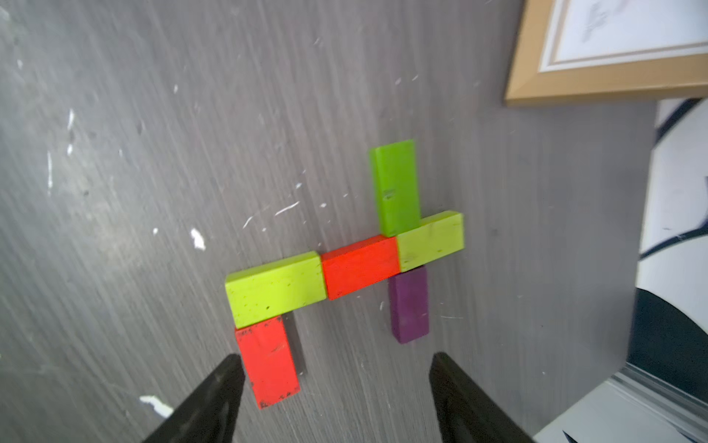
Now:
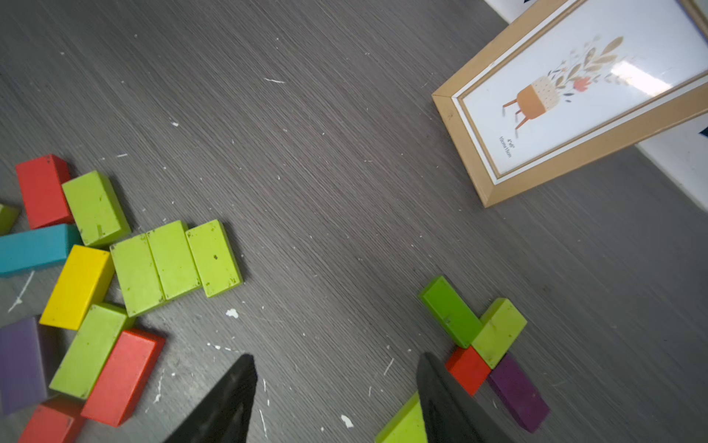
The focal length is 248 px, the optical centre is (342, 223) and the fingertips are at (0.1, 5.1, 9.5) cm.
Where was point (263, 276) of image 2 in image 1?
out of view
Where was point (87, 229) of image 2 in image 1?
out of view
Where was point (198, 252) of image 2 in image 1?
out of view
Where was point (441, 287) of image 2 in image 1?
[402, 152]
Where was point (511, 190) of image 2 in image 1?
[554, 87]
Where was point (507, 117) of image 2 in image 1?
out of view
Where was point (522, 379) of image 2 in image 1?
[422, 296]
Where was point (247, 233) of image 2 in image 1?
out of view
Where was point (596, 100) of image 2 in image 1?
out of view
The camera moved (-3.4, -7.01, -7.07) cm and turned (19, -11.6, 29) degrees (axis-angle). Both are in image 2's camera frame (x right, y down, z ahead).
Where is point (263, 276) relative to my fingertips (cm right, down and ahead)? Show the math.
In image 1: out of view, so can't triangulate
Estimated depth ≈ 23.3 cm
Right of the camera ≈ -7.4 cm
Down from the camera ≈ 4.6 cm
Offset = (right, down, depth) - fingertips = (-7.4, 4.6, 23.3) - (0.1, 5.1, 9.5) = (-7.5, -0.5, 13.8) cm
Between the fingers? no
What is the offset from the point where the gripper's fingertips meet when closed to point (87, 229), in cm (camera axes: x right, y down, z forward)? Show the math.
In image 1: out of view, so can't triangulate
Estimated depth ≈ 21.2 cm
Right of the camera = (x - centre x) × depth / focal length = (87 - 342) × 21.2 / 248 = -21.8 cm
Down from the camera = (y - centre y) × depth / focal length = (229 - 223) × 21.2 / 248 = 0.5 cm
Offset = (right, down, depth) - fingertips = (-21.8, 0.5, 21.2) - (0.1, 5.1, 9.5) = (-21.9, -4.6, 11.7) cm
Between the fingers? no
